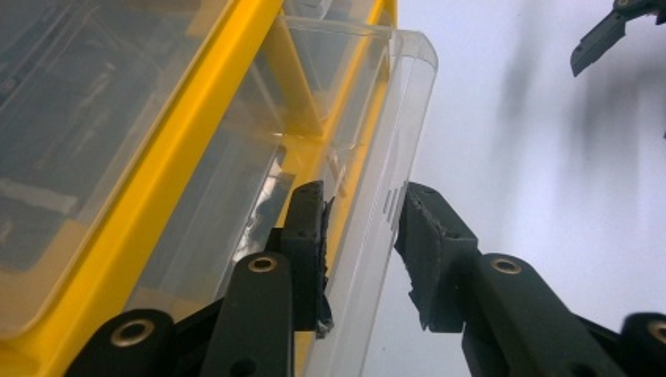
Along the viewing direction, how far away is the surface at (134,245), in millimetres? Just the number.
86
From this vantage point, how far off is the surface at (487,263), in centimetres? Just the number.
7.1
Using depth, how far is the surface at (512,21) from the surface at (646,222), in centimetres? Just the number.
22.9
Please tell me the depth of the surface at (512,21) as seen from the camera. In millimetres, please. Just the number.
355
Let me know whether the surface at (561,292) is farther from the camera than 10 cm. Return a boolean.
true
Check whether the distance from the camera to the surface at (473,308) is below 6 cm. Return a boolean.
false
